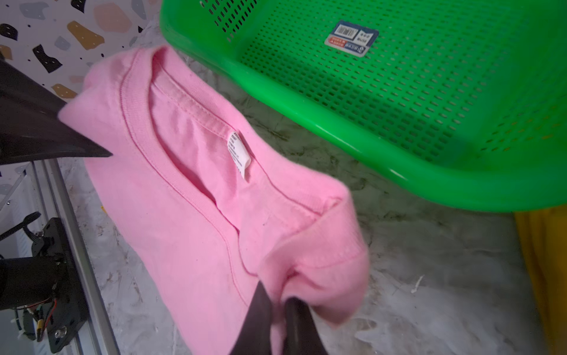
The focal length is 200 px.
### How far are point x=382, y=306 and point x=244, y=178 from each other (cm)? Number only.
16

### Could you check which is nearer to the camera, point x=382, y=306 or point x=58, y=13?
point x=382, y=306

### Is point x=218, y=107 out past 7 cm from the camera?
Yes

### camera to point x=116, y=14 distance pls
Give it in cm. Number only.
42

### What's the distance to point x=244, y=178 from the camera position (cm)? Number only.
14

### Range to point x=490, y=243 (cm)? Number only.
16

